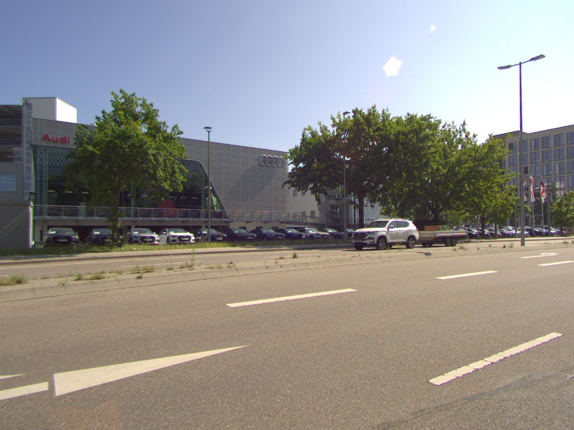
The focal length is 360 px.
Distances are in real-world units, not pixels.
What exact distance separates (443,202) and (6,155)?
8301cm

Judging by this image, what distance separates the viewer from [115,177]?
22077 mm

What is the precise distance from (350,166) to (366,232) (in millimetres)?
7428

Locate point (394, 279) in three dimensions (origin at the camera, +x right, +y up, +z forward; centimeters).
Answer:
(258, -150, 880)

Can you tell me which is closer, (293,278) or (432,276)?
(293,278)

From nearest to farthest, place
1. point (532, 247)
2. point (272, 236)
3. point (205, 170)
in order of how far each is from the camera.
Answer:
point (532, 247) → point (272, 236) → point (205, 170)

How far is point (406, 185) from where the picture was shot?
35571 mm

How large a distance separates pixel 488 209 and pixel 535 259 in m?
34.7

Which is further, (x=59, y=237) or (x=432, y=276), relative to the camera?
(x=59, y=237)

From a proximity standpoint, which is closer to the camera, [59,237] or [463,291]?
[463,291]

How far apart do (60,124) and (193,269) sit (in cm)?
3430

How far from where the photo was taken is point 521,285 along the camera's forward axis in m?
8.42

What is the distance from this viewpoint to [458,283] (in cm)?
868

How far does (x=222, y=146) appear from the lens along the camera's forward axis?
44848 millimetres

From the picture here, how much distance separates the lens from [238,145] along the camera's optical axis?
1821 inches

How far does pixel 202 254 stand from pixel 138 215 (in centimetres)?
2388

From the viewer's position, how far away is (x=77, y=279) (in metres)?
7.08

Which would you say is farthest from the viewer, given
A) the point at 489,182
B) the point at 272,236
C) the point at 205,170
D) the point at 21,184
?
the point at 21,184

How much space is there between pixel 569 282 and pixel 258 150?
41321 millimetres

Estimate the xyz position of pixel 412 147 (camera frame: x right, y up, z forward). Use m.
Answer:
(9.48, 4.93, 27.83)

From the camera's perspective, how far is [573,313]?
19.4 ft

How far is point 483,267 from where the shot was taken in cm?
1133

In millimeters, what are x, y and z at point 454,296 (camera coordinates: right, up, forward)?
(3212, -1517, 7052)
